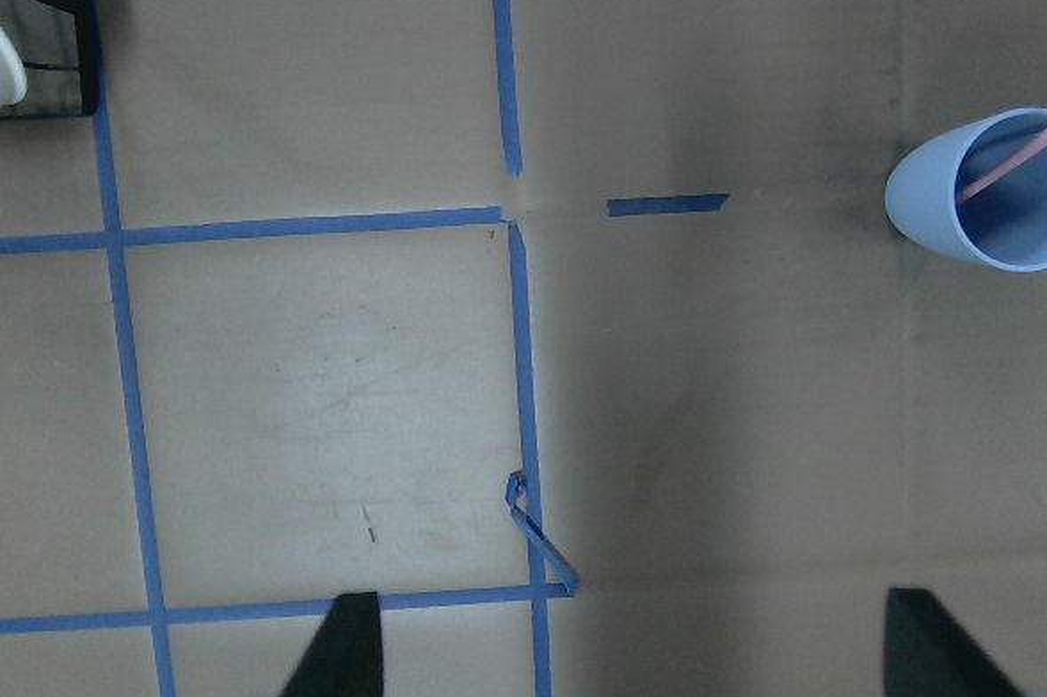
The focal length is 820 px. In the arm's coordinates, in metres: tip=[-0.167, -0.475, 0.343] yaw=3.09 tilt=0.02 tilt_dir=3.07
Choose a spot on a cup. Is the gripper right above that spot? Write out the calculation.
Cup: pixel (996, 191)
Spot straight below the gripper: (580, 337)
Error right in the image ≈ 0.241 m
Error up in the image ≈ 0.088 m
Image right, in the arm's axes = (cos(yaw), sin(yaw)) = (cos(3.09), sin(3.09)) = (-0.999, 0.052)
Image up, in the arm's axes = (-sin(yaw), cos(yaw)) = (-0.052, -0.999)
Move = error right · image right + error up · image up = 0.241 · (-0.999, 0.052) + 0.088 · (-0.052, -0.999) = (-0.245, -0.075) m
Target = tip + move = (-0.167, -0.475) + (-0.245, -0.075) = (-0.412, -0.550) m
Length of the move = √((-0.245)² + (-0.075)²) = 0.256 m
Lined up (within 0.02 m)? 0.256 ≥ 0.02, so no
